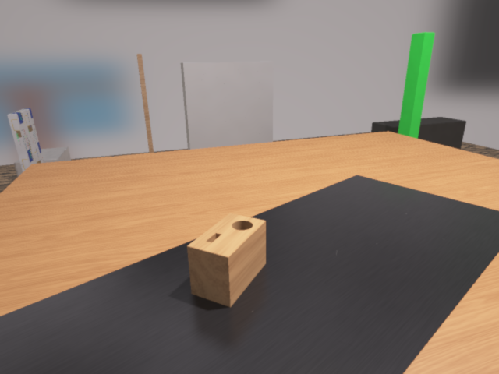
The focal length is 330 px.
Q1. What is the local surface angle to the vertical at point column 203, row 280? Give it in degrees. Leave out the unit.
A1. 0

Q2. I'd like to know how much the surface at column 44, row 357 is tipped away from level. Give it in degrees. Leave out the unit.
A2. 0

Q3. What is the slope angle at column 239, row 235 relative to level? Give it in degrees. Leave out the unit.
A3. 0

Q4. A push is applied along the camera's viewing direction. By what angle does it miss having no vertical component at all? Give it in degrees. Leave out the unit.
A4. 20

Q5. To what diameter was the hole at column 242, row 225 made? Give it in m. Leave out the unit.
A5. 0.02

